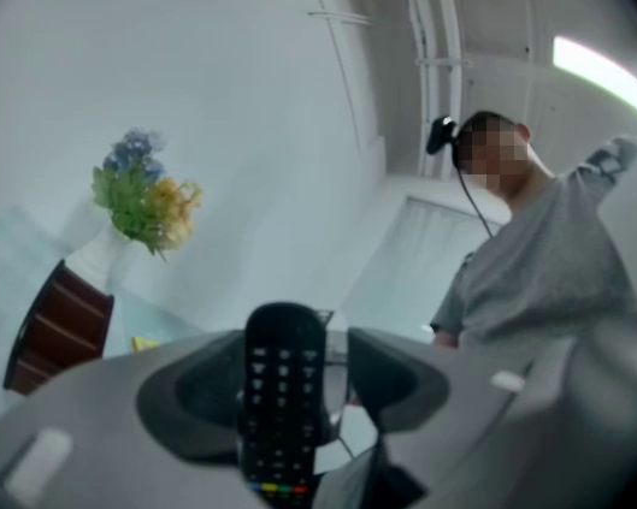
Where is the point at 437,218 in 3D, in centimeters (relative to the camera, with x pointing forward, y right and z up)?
(130.3, 94.5, 27.1)

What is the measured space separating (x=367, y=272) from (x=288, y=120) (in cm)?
99.1

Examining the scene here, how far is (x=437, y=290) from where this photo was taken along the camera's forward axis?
1029 millimetres

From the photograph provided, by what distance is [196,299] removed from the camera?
0.602 meters

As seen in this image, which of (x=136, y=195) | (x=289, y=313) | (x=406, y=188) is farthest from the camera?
(x=406, y=188)

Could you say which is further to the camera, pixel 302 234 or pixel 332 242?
pixel 332 242

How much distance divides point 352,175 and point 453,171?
1.067m

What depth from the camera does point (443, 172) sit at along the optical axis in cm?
141.5

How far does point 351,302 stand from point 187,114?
46.48 inches

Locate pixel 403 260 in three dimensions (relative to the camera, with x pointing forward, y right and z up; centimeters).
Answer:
(119.2, 58.0, -4.5)

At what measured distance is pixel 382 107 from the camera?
4.128 feet

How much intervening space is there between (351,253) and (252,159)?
0.901 meters

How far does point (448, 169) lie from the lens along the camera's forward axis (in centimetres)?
136.8

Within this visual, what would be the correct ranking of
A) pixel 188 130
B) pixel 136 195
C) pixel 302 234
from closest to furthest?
1. pixel 136 195
2. pixel 188 130
3. pixel 302 234

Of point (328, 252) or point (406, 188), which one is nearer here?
point (328, 252)

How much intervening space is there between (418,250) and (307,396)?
1.317m

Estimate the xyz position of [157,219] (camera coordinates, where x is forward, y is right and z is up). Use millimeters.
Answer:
(228, -265, 55)

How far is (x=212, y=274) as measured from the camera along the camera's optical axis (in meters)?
0.624

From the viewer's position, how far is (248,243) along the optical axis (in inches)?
28.02

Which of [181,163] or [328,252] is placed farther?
[328,252]

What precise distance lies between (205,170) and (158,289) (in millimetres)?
429

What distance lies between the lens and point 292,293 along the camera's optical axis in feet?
3.550

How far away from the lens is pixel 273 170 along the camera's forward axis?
0.676m
